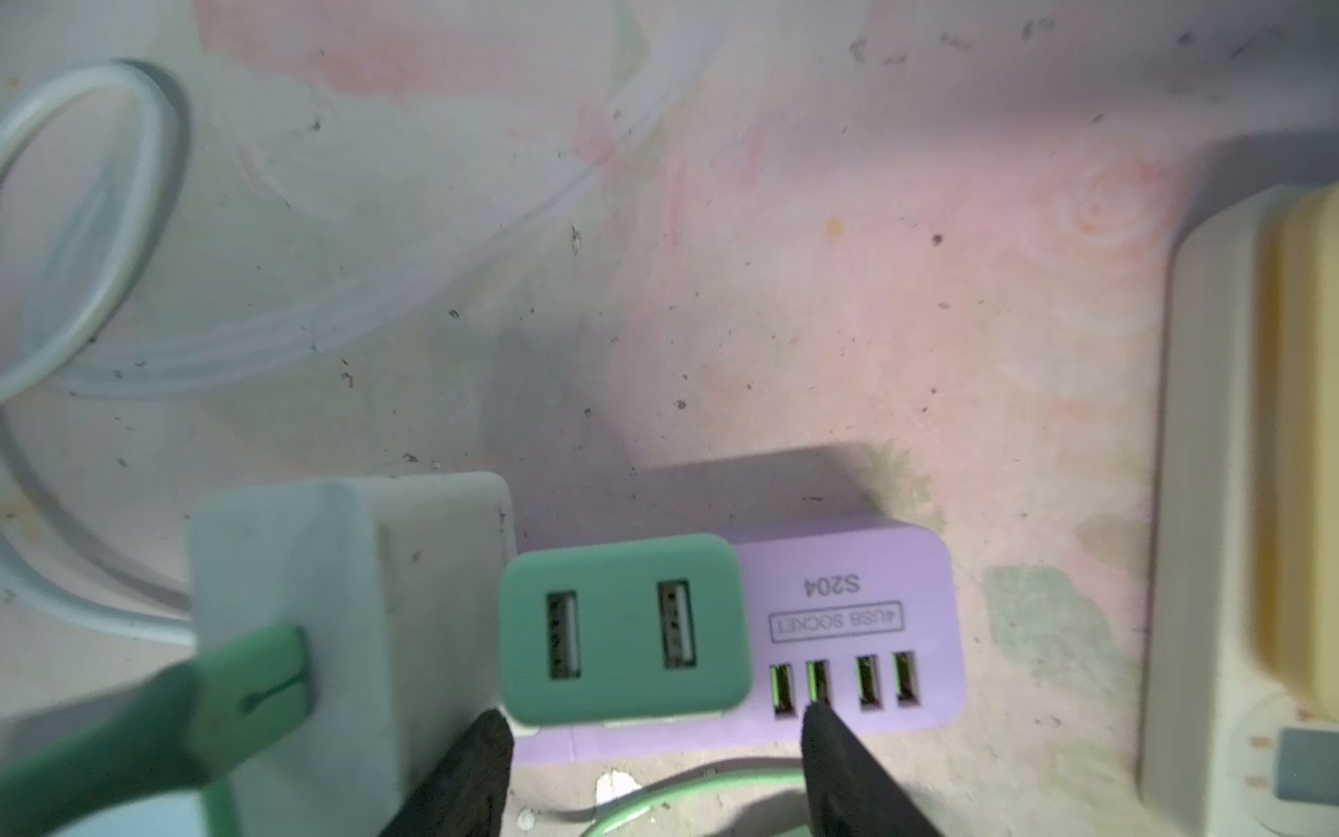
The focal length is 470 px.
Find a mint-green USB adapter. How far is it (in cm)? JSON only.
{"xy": [625, 632], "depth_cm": 7.8}
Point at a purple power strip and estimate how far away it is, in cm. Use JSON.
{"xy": [848, 585], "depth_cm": 12.0}
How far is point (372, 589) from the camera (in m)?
0.070
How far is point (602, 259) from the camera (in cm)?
15.4
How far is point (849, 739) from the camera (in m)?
0.080
